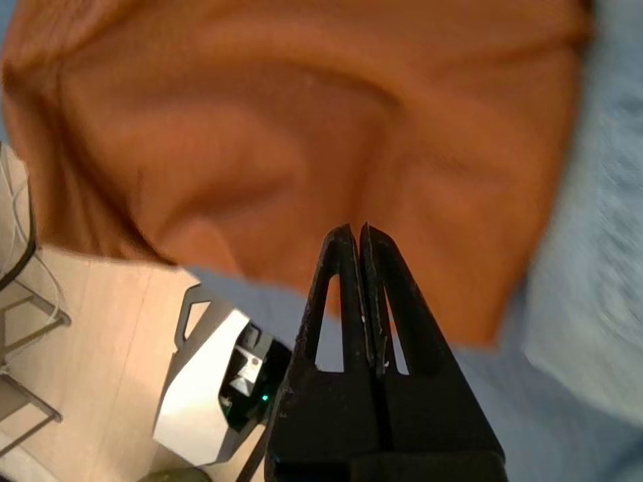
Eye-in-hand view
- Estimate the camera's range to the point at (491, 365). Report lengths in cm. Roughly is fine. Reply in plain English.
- From the viewpoint of this photo, the point at (491, 365) is 21 cm away.
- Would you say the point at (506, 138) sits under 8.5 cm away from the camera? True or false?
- false
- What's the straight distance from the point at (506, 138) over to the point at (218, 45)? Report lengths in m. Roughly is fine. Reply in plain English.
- The distance from the point at (506, 138) to the point at (218, 45) is 0.12 m.
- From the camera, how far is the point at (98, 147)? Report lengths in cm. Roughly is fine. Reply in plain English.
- From where the picture was taken, the point at (98, 147) is about 19 cm away.
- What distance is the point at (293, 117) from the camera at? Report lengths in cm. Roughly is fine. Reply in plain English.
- Looking through the camera, the point at (293, 117) is about 17 cm away.
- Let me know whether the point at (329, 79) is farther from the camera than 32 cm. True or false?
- false
